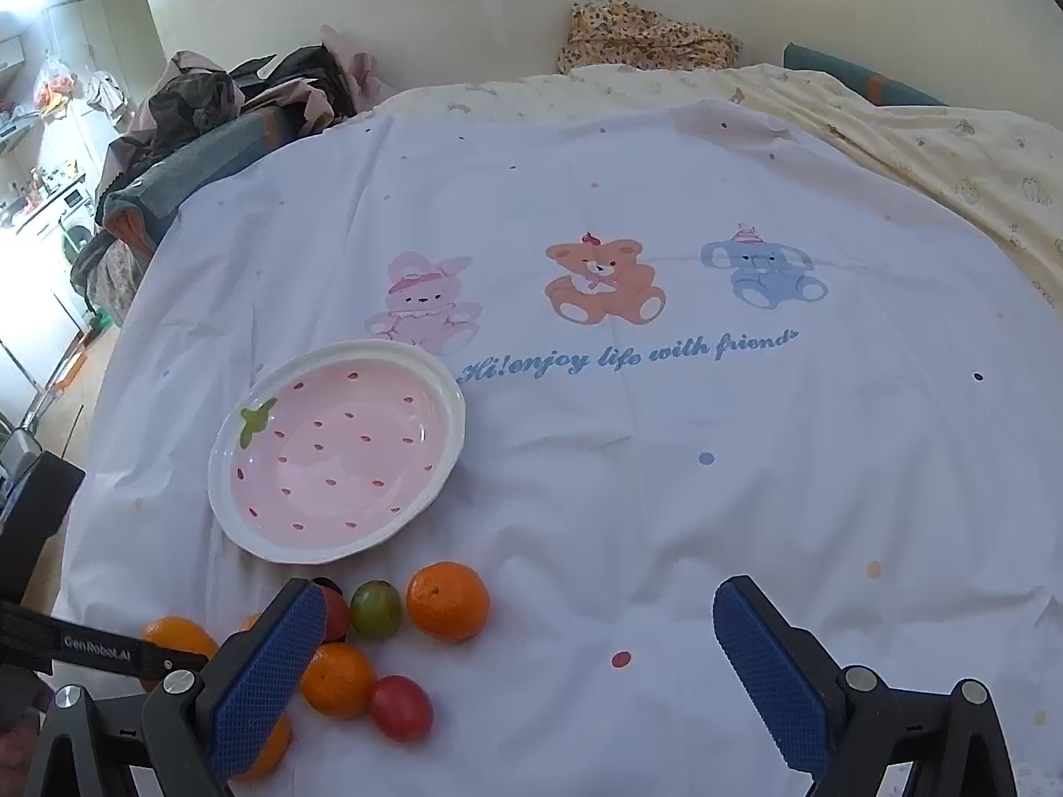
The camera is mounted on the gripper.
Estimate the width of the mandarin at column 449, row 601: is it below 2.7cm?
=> No
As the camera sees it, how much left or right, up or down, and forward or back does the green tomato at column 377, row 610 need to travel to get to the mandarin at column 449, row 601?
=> Right by 4.3cm / up by 1.2cm / back by 1.3cm
